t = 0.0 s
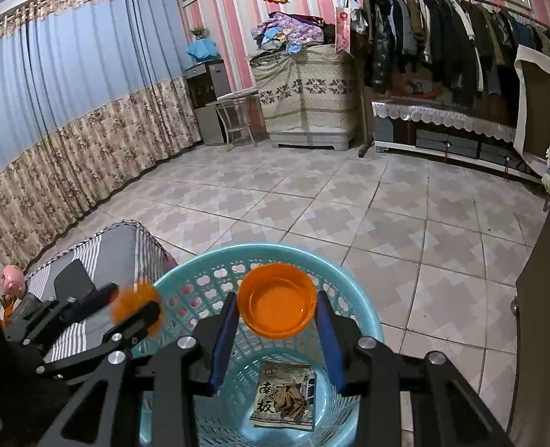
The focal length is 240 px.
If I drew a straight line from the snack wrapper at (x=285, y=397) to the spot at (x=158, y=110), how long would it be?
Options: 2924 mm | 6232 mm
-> 2924 mm
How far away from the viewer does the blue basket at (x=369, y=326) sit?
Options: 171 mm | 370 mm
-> 171 mm
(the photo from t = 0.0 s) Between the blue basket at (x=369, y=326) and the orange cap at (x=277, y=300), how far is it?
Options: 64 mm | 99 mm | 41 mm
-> 99 mm
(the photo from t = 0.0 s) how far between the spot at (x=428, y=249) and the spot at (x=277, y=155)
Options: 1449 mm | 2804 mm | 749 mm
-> 1449 mm
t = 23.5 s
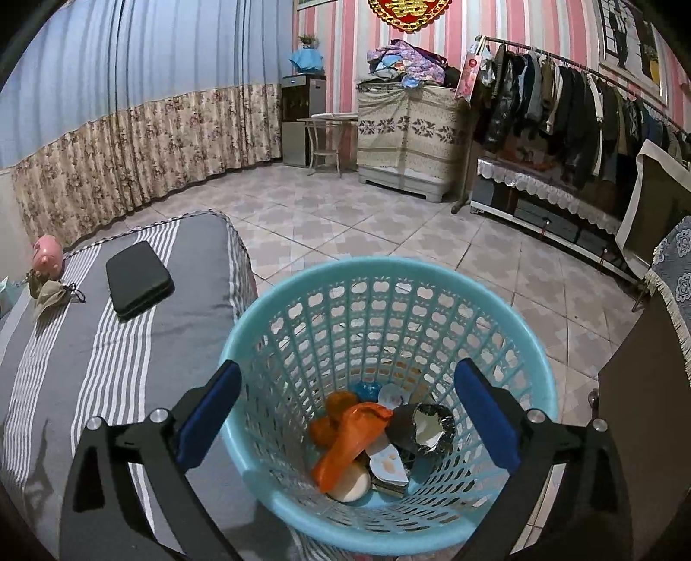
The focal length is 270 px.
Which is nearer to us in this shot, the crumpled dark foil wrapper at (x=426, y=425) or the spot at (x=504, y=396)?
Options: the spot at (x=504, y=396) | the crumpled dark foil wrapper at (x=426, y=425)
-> the spot at (x=504, y=396)
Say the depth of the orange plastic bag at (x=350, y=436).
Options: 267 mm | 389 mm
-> 267 mm
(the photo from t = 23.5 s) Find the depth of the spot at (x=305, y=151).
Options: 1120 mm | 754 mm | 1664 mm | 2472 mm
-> 2472 mm
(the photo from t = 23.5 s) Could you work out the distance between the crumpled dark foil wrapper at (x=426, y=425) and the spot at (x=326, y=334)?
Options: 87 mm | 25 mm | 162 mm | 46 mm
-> 162 mm
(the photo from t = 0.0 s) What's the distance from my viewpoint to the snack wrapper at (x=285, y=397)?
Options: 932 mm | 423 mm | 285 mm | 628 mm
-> 285 mm
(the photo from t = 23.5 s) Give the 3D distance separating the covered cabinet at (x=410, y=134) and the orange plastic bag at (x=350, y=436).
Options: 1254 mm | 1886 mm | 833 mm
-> 1886 mm
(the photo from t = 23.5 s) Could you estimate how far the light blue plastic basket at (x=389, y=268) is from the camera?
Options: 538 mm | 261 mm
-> 261 mm
